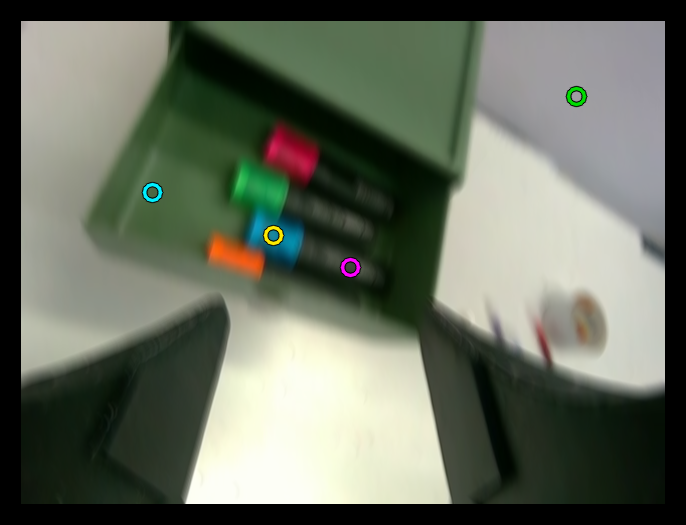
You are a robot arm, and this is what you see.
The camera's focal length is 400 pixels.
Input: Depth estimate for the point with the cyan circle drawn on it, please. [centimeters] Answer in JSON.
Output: {"value_cm": 23.4}
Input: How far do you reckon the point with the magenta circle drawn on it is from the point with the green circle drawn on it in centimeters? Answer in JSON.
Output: {"value_cm": 53.2}
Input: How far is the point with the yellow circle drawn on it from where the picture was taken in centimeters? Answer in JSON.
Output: {"value_cm": 24.7}
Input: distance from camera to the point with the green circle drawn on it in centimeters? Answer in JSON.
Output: {"value_cm": 58.1}
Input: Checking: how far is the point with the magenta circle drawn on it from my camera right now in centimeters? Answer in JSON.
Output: {"value_cm": 26.9}
